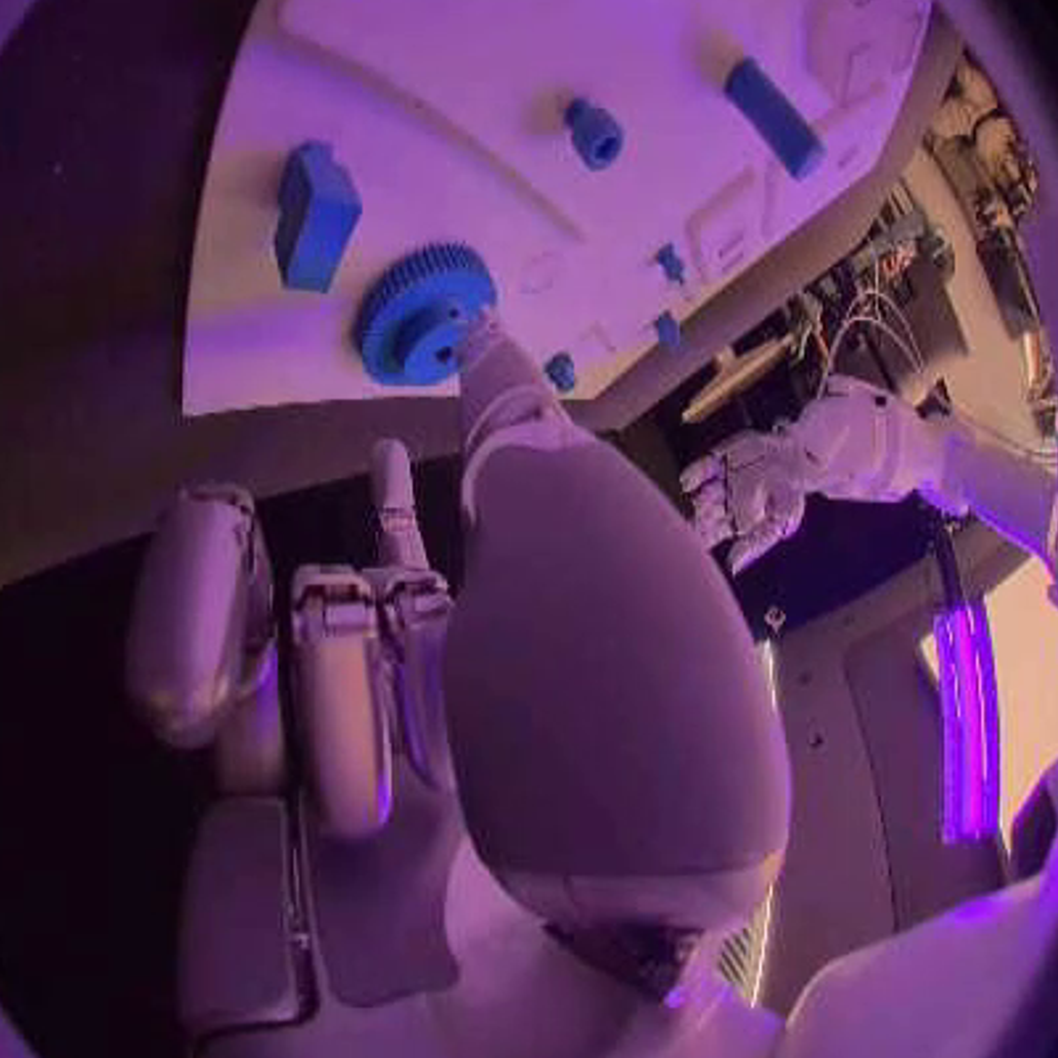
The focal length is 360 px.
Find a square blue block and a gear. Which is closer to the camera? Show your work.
Square blue block: pixel (310, 212), depth ≈ 5.9 cm
Gear: pixel (421, 313), depth ≈ 11.9 cm
Comparison: 5.9 < 11.9
Answer: square blue block
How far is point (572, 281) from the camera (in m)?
0.175
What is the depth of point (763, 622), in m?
2.249
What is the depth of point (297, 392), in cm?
14.1
